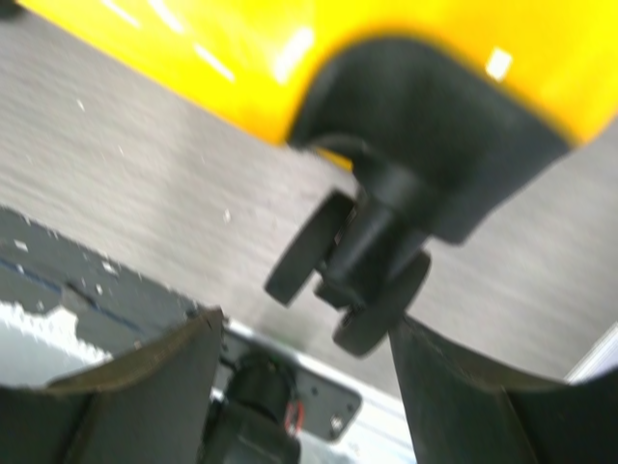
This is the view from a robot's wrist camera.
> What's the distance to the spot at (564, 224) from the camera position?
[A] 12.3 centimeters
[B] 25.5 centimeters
B
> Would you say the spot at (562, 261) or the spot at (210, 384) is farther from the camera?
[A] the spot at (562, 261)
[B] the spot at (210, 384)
A
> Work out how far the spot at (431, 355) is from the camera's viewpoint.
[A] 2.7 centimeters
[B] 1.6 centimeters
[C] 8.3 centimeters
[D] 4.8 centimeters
C
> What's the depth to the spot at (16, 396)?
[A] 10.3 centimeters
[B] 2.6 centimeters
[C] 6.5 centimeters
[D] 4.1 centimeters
D
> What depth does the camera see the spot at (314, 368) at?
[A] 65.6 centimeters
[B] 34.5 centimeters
B
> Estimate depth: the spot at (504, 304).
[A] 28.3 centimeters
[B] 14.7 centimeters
A
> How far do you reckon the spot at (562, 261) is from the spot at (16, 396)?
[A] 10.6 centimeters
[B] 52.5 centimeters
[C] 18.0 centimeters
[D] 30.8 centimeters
D
